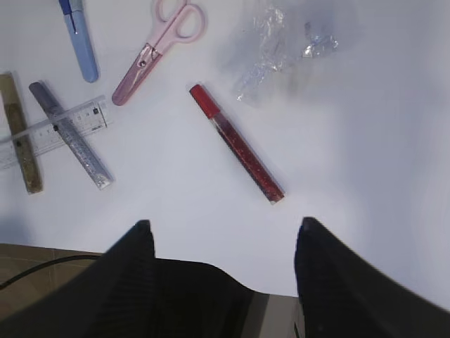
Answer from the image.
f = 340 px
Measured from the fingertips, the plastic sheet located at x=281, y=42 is 0.223 m away.
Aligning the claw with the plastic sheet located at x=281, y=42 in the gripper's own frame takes 0.055 m right and 0.038 m up.
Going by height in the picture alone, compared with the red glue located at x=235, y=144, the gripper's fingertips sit lower.
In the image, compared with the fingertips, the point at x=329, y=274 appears lower.
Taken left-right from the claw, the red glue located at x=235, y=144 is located 0.015 m right.
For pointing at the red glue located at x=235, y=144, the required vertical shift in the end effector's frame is down.
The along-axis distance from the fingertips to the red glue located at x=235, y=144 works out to 0.192 m.
